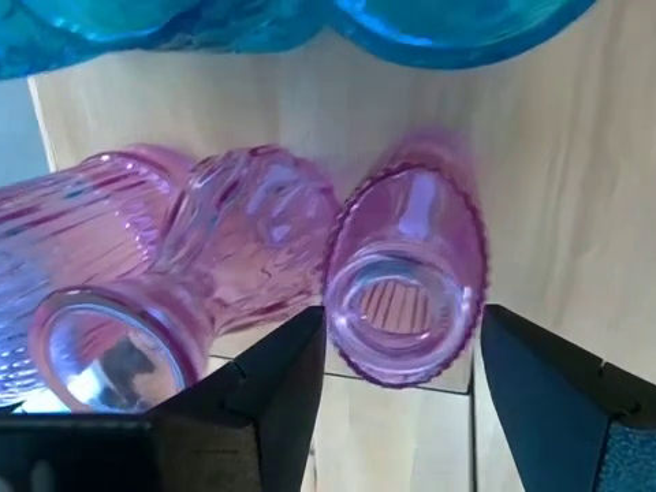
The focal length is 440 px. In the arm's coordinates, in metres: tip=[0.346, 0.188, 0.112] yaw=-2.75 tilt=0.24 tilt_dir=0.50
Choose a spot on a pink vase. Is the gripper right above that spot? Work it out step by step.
Pink vase: at (405, 295)
Going straight down, the gripper lands at: (410, 327)
Error right in the image ≈ -0.002 m
Error up in the image ≈ 0.008 m
Image right, in the arm's axes = (cos(yaw), sin(yaw)) = (cos(-2.75), sin(-2.75)) = (-0.924, -0.382)
Image up, in the arm's axes = (-sin(yaw), cos(yaw)) = (0.382, -0.924)
Move = error right · image right + error up · image up = -0.002 · (-0.924, -0.382) + 0.008 · (0.382, -0.924) = (0.005, -0.007) m
Goal = tip + move = (0.346, 0.188) + (0.005, -0.007) = (0.351, 0.181) m
Distance to move = √(0.005² + (-0.007)²) = 0.009 m
Lined up (within 0.02 m)? 0.009 < 0.02, so yes
